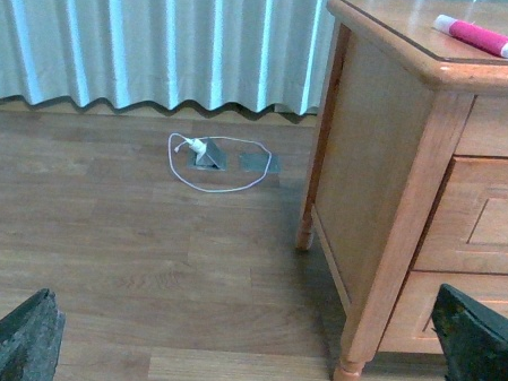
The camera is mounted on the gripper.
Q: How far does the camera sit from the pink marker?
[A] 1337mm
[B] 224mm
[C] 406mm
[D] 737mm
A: [C] 406mm
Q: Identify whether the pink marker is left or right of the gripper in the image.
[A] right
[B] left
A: [A] right
